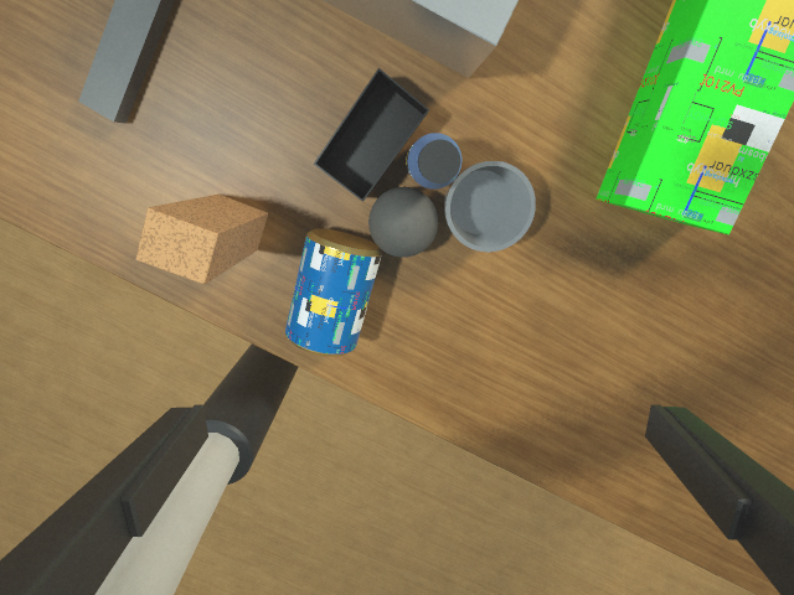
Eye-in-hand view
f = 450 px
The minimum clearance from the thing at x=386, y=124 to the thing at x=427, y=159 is 0.6 cm.
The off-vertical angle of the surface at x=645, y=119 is 0 degrees.
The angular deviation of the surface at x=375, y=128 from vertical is 90 degrees.
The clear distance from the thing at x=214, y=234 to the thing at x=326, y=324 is 4.8 cm.
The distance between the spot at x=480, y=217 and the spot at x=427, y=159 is 15.4 cm.
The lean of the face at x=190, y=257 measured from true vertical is 90 degrees.
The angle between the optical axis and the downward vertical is 17 degrees.
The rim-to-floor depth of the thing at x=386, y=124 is 4.8 cm.
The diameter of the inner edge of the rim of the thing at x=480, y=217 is 7.3 cm.
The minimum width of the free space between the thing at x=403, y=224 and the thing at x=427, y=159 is 0.7 cm.
